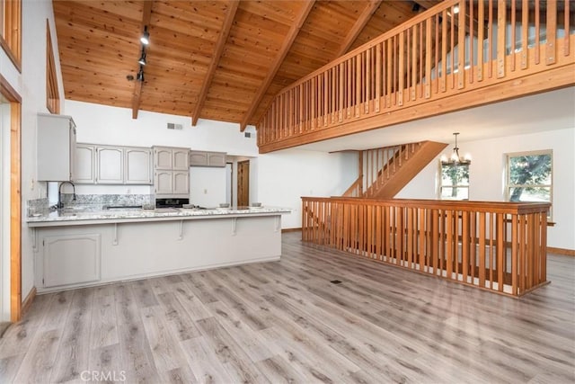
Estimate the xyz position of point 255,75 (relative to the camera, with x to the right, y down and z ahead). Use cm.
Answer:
(-73, -266, 659)

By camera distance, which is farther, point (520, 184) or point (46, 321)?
point (520, 184)

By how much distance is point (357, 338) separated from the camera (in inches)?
98.0

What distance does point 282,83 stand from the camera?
23.3 ft

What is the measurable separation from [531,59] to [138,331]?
15.4 feet

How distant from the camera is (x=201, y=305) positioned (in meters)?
3.19

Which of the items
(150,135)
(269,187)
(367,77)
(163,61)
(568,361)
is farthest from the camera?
(269,187)

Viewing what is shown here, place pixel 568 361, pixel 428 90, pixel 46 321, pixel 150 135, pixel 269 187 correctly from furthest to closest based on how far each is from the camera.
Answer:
pixel 269 187, pixel 150 135, pixel 428 90, pixel 46 321, pixel 568 361

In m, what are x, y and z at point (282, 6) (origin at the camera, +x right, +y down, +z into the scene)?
(-0.09, -3.40, 5.32)

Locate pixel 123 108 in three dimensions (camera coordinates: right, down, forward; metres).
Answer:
(-3.74, -1.91, 6.60)

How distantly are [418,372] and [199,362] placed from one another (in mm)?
1575

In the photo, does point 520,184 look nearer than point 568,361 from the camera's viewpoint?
No

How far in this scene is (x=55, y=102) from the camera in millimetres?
4969

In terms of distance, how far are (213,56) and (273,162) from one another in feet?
11.6

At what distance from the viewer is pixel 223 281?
4.01 meters

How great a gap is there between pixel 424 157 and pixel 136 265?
6.40 metres

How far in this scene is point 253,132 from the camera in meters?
8.23

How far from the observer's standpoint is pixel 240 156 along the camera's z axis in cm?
856

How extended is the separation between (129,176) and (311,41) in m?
4.87

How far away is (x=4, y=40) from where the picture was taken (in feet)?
8.00

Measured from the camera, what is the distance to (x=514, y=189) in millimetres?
6543

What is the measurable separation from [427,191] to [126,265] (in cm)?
740
